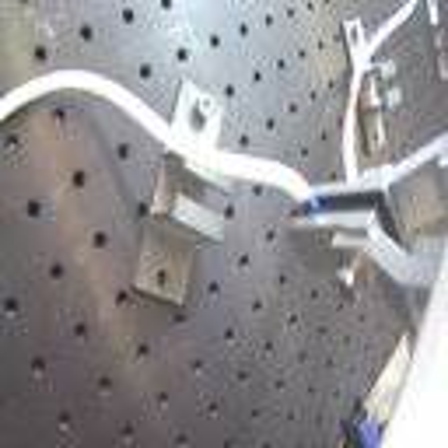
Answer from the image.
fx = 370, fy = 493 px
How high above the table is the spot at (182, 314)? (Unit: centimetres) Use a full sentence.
Relative to the table, the height of the spot at (182, 314) is 0.0 cm.
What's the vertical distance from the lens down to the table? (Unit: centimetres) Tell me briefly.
The lens's height over the table is 17.2 cm.
